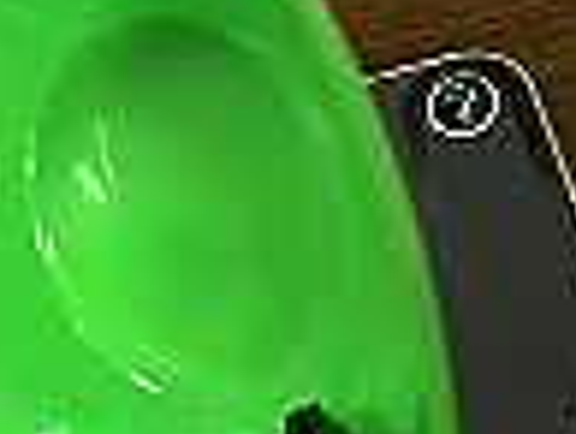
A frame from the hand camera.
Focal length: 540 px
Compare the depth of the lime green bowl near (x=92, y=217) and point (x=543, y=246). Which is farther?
point (x=543, y=246)

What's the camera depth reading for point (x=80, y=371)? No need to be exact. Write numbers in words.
seven inches

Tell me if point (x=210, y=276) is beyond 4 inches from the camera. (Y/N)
Y

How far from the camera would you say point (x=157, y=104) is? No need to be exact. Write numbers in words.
six inches

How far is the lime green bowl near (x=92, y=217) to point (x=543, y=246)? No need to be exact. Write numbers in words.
fourteen inches

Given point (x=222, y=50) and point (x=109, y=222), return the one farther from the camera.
point (x=109, y=222)

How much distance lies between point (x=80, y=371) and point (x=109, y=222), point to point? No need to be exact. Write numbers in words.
two inches

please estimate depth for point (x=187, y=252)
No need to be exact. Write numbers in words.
six inches

